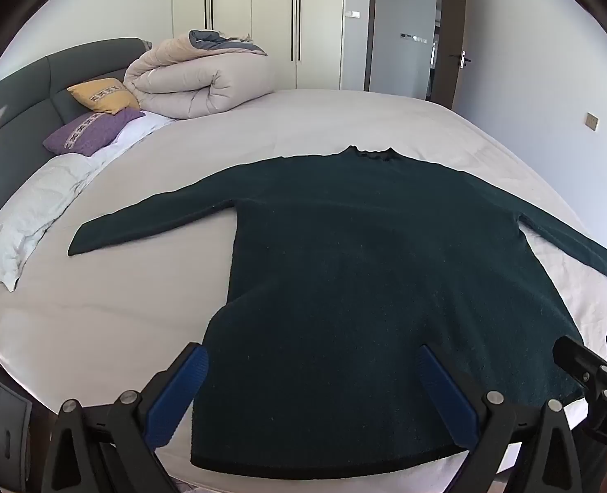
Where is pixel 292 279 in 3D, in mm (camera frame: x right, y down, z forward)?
(-11, 33, 253)

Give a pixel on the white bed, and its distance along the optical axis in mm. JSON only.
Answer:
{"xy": [154, 297], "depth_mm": 252}

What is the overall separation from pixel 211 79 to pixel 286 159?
0.730m

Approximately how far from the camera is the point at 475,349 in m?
0.184

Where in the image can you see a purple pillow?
(91,132)

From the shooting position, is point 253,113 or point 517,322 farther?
point 253,113

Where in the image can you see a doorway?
(446,43)

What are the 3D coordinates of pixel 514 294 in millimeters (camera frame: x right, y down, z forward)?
(262, 51, 227)

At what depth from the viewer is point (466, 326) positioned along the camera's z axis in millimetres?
204

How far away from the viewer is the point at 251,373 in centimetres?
18.0

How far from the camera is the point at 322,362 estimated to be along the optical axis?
187 mm

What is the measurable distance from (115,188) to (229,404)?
59.0 cm

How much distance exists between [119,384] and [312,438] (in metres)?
0.190

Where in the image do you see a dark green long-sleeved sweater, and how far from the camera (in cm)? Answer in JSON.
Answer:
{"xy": [363, 281], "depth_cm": 24.9}

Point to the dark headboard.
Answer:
(19,105)

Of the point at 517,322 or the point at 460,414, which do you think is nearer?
the point at 460,414

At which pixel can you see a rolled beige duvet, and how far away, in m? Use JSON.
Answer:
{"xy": [191, 81], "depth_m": 0.835}

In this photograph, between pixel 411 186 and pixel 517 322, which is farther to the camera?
pixel 411 186

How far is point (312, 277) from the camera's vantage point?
0.833ft

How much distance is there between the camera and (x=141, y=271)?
282mm

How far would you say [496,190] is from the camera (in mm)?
420

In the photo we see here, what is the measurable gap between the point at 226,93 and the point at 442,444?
117.0 centimetres

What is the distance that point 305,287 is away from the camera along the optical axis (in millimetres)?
245
